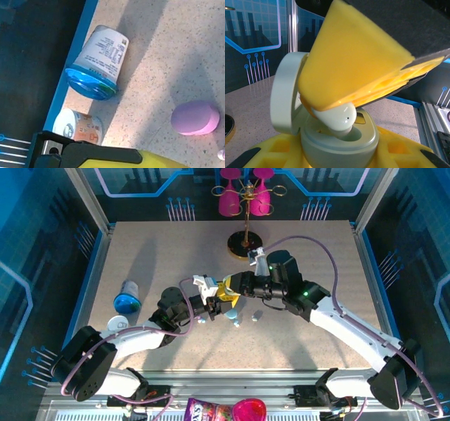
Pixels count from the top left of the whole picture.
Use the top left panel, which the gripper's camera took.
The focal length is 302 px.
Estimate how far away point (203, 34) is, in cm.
41.5
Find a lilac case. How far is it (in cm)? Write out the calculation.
Location: (194, 117)
Endpoints: (170, 117), (220, 117)
Size in the image = 220 - 170 = 50 px
True size ≈ 6.1 cm
Distance from the camera = focal length × true size / size in the image = 302 × 6.1 / 50 = 36.8 cm
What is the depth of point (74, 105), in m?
0.642
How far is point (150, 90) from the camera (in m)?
0.472
